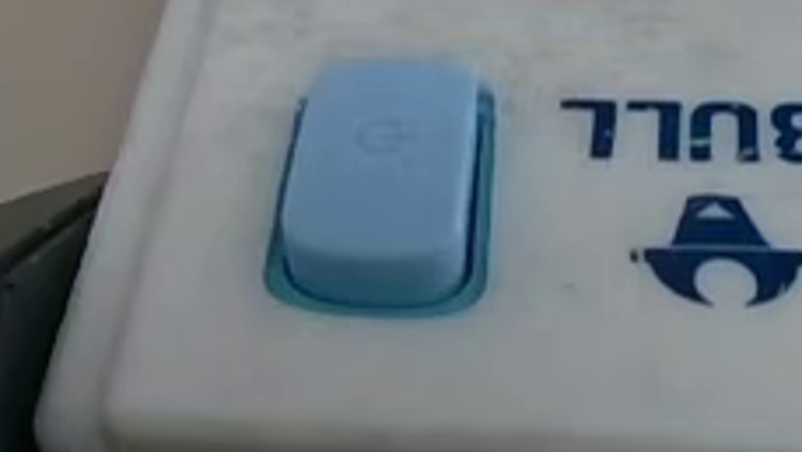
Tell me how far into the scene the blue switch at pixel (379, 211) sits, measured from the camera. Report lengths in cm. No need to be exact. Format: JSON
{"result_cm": 8}
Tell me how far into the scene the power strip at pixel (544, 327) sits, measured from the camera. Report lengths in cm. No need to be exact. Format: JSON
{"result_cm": 7}
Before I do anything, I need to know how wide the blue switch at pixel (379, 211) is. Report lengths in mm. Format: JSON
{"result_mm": 11}
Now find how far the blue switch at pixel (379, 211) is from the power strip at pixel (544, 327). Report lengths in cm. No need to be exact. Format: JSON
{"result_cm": 1}
